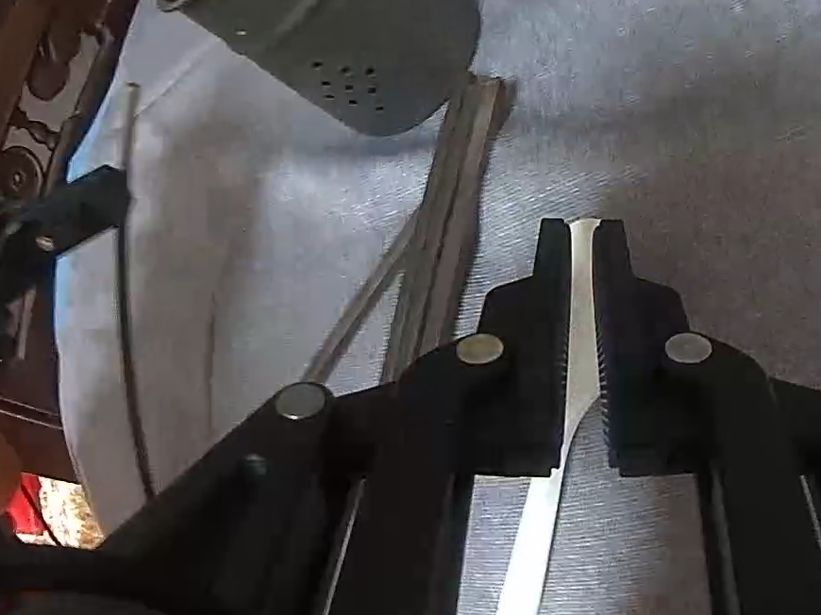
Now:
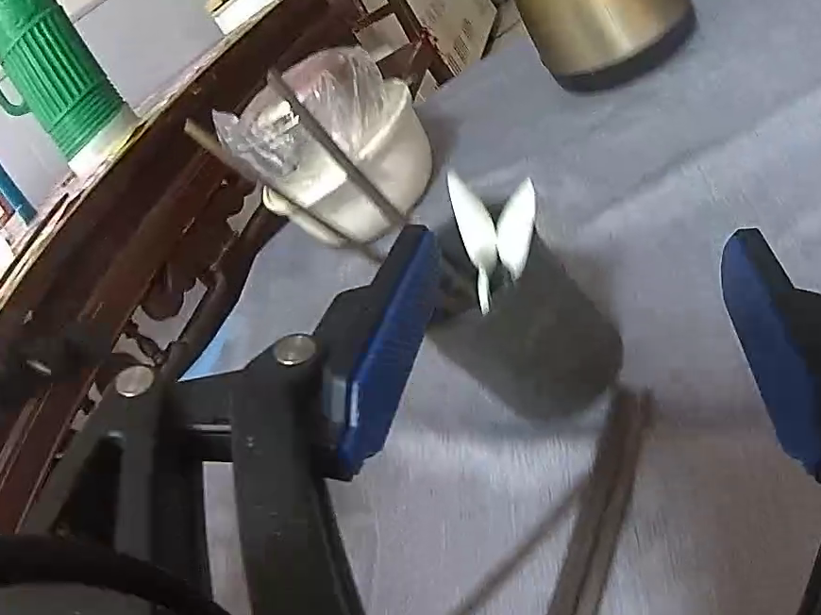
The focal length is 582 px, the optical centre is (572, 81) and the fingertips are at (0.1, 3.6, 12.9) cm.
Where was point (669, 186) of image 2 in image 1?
out of view
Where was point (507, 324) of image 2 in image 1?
out of view
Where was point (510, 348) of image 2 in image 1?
[288, 19]
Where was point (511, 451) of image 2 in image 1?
[340, 179]
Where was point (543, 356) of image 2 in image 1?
[339, 29]
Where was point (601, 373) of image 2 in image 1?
[443, 55]
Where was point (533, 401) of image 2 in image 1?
[351, 104]
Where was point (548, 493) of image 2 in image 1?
[382, 228]
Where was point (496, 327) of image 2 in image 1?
out of view
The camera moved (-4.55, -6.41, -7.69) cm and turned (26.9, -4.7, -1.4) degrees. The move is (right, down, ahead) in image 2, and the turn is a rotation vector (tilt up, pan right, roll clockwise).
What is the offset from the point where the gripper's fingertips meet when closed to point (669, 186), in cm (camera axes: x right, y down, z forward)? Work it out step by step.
Same point in image 1: out of view, so can't triangulate
Depth ≈ 38.2 cm
Right of the camera ≈ 6.5 cm
Down from the camera ≈ 7.0 cm
Offset = (right, down, depth) - fingertips = (6.5, 7.0, 38.2) - (0.1, 3.6, 12.9) = (6.4, 3.4, 25.3) cm
If I closed now, would that point be between the fingertips? no
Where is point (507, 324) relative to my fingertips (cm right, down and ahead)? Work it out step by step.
Same point in image 1: out of view, so can't triangulate
Depth ≈ 23.4 cm
Right of the camera ≈ -2.8 cm
Down from the camera ≈ 10.5 cm
Offset = (right, down, depth) - fingertips = (-2.8, 10.5, 23.4) - (0.1, 3.6, 12.9) = (-2.9, 6.9, 10.5) cm
If I closed now, would that point be between the fingertips? no
